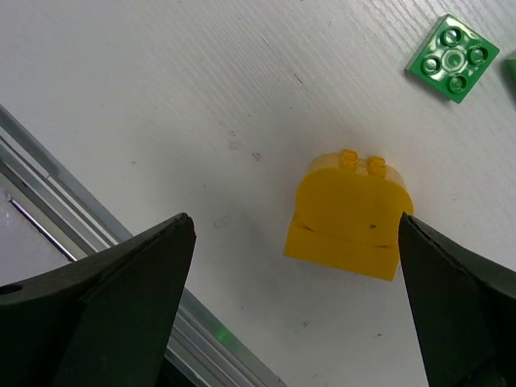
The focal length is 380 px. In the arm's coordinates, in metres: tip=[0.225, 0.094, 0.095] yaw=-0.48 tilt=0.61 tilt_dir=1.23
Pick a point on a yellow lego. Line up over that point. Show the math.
Yellow lego: pixel (353, 199)
Going straight down, the gripper lands at: (309, 183)
Offset right in the picture ≈ 0.023 m
Offset up in the picture ≈ -0.008 m
Picture right, in the arm's axes = (cos(yaw), sin(yaw)) = (cos(-0.48), sin(-0.48)) = (0.887, -0.462)
Picture up, in the arm's axes = (-sin(yaw), cos(yaw)) = (0.462, 0.887)
Move = offset right × picture right + offset up × picture up = 0.023 × (0.887, -0.462) + (-0.008) × (0.462, 0.887) = (0.017, -0.018) m
Goal = tip + move = (0.225, 0.094) + (0.017, -0.018) = (0.242, 0.076) m
Length of the move = √(0.017² + (-0.018)²) = 0.025 m
Already lined up (within 0.02 m)? 0.025 ≥ 0.02, so no
